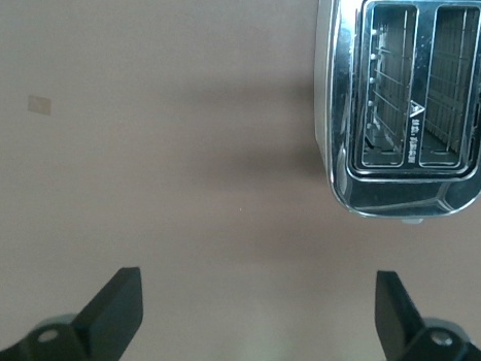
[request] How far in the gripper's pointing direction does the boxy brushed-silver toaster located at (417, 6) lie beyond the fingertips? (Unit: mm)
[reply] 175 mm
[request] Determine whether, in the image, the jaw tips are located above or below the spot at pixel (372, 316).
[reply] above
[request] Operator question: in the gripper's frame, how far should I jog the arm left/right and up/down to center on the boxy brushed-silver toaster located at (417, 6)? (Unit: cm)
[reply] 11.7 cm right; 14.4 cm up
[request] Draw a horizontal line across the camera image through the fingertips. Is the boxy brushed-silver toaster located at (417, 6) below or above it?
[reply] above
